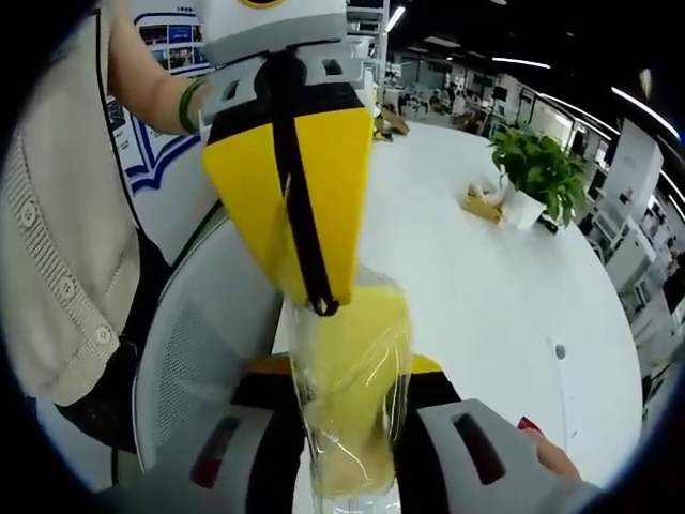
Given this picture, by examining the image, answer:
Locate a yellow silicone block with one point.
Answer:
[348, 352]

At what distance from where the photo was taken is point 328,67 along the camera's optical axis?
7.3 cm

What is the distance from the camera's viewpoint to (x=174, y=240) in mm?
1276

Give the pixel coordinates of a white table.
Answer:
(481, 289)

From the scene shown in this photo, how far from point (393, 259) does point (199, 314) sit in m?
0.39

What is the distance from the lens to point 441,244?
51.5 cm

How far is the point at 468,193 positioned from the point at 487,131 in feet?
17.23

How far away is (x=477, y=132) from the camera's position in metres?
4.10

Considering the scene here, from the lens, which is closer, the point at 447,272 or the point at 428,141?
the point at 447,272

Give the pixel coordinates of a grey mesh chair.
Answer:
(198,364)

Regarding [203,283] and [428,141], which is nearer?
[203,283]

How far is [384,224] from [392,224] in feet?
0.06

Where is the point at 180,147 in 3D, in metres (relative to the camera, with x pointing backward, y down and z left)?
(-1.105, -0.720, 1.112)

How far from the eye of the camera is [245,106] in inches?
2.55

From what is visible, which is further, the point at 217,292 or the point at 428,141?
the point at 428,141

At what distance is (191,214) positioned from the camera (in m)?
1.41

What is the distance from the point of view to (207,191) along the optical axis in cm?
155.2

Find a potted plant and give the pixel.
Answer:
[536,172]

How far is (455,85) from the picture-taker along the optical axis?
3879mm

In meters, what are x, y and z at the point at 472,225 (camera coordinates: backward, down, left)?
(-0.573, -0.080, -0.370)

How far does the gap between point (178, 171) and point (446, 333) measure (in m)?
1.69
